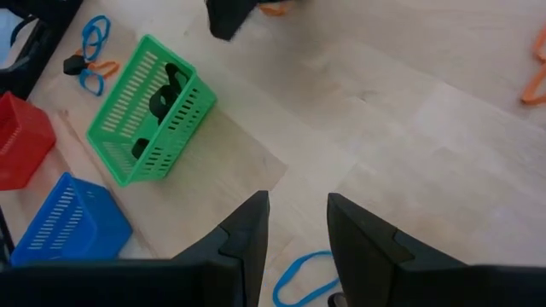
Estimate how far from the lens the point at [298, 120] is. Give it in centimetres.
Around 28.3 centimetres
What distance separates the point at [141, 20] from the camera? Give it in centimetres.
Around 43.5 centimetres
the depth at the point at [448, 252]? Give it in centimetres.
Around 20.7 centimetres
Of the two, the point at [411, 157] and the point at [176, 203], which is closest to the camera?
The point at [411, 157]
Estimate the distance from the camera to the point at [356, 156]. Give it in centimetres.
Around 25.1 centimetres
What distance separates the point at [185, 107] from the camera? Give it in centimetres.
Around 30.1 centimetres
